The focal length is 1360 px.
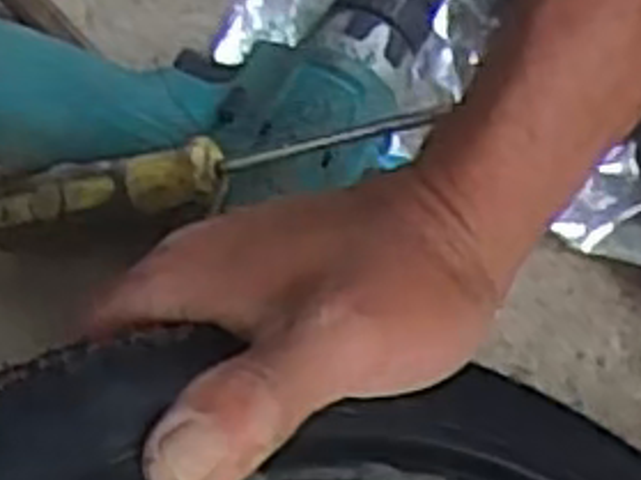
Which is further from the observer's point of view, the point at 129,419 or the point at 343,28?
the point at 343,28

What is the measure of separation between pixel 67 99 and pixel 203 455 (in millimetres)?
232

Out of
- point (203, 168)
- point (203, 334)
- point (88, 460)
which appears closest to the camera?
point (88, 460)

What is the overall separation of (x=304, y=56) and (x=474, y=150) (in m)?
0.169

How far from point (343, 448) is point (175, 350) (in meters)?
0.051

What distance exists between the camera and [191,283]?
376 mm

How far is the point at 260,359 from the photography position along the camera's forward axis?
0.338 meters

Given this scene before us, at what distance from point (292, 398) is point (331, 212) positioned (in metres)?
0.065

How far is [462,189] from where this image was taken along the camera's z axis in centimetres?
37.5

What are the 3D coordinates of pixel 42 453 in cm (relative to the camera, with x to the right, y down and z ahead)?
(-6.5, 5.0, 31.8)

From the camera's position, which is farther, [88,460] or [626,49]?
[626,49]

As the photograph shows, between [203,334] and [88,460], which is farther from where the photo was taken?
[203,334]

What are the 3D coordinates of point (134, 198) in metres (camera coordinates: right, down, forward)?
(-0.067, -0.015, 0.494)

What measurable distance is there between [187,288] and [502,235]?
9.0cm

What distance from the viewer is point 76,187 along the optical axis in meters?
0.500

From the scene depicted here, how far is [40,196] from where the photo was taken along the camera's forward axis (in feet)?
1.656

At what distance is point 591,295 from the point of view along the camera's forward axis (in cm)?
53.7

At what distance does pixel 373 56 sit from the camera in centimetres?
52.6

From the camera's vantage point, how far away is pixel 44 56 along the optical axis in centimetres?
52.5

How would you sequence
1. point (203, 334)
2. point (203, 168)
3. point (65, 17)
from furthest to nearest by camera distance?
1. point (65, 17)
2. point (203, 168)
3. point (203, 334)

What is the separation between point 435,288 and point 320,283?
32 mm

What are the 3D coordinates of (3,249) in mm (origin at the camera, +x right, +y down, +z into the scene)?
(-122, 4, 527)

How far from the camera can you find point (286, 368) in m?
0.335
